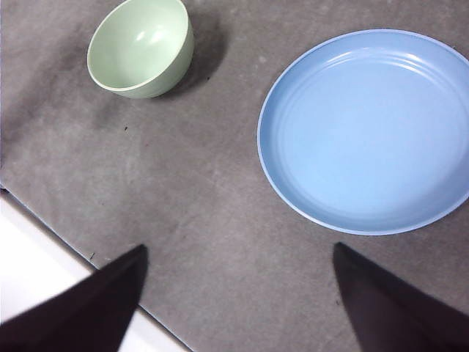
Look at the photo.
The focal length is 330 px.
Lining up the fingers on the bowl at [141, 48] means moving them 132 millimeters to the left and 70 millimeters up.
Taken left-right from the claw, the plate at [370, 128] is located 123 millimeters to the right.
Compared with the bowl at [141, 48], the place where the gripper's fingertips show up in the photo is lower.
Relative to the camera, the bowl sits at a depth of 440 millimeters.
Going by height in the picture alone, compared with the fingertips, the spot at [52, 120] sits higher.
